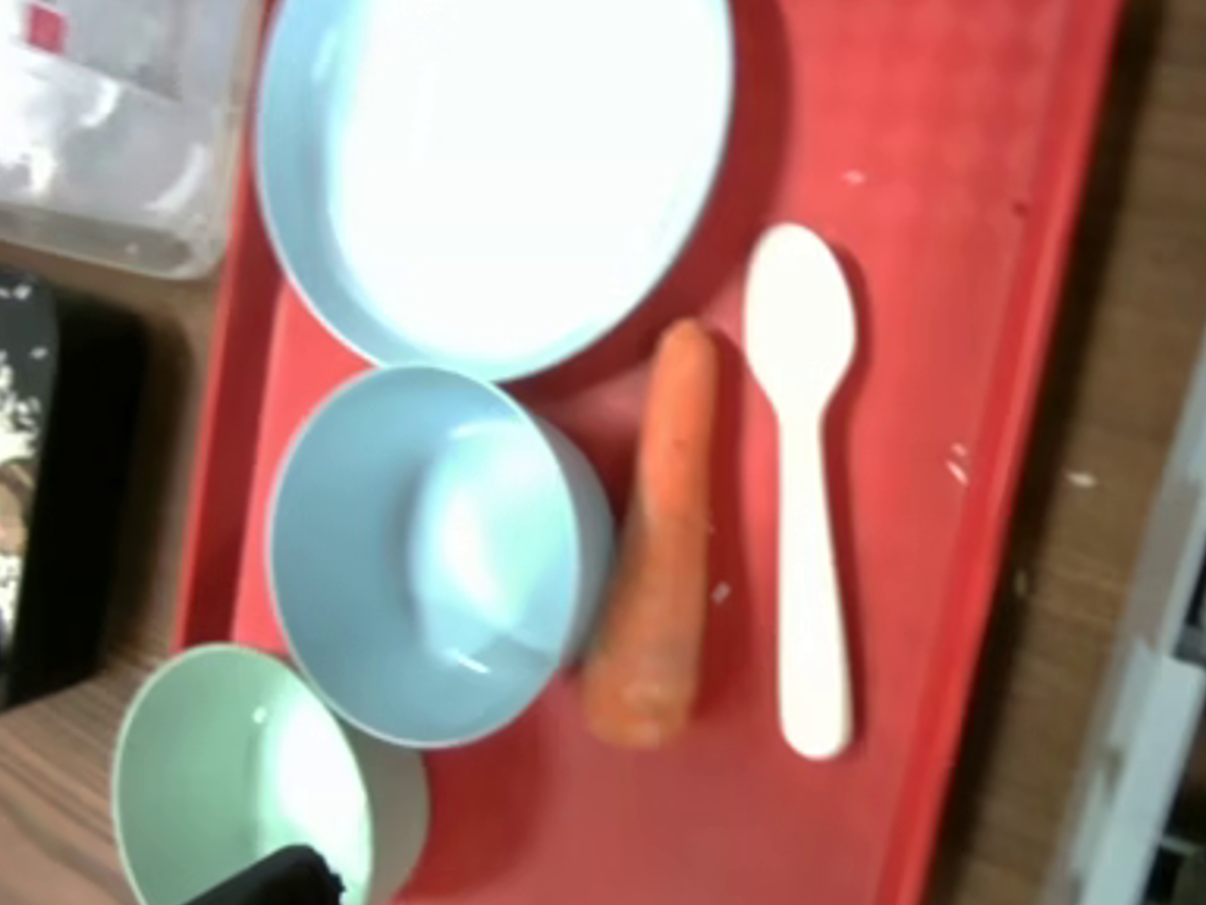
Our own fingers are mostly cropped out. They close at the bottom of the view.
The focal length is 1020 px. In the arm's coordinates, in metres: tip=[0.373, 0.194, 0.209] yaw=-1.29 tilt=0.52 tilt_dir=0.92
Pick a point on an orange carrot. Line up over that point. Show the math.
Orange carrot: at (645, 655)
Spot straight below the gripper: (994, 635)
Gap right in the picture ≈ -0.099 m
Gap up in the picture ≈ -0.008 m
Picture right, in the arm's axes = (cos(yaw), sin(yaw)) = (cos(-1.29), sin(-1.29)) = (0.277, -0.961)
Picture up, in the arm's axes = (-sin(yaw), cos(yaw)) = (0.961, 0.277)
Move = gap right × picture right + gap up × picture up = -0.099 × (0.277, -0.961) + (-0.008) × (0.961, 0.277) = (-0.035, 0.093) m
Goal = tip + move = (0.373, 0.194) + (-0.035, 0.093) = (0.338, 0.287) m
Distance to move = √((-0.035)² + 0.093²) = 0.099 m
Lined up before moving (within 0.02 m)? 0.099 ≥ 0.02, so no
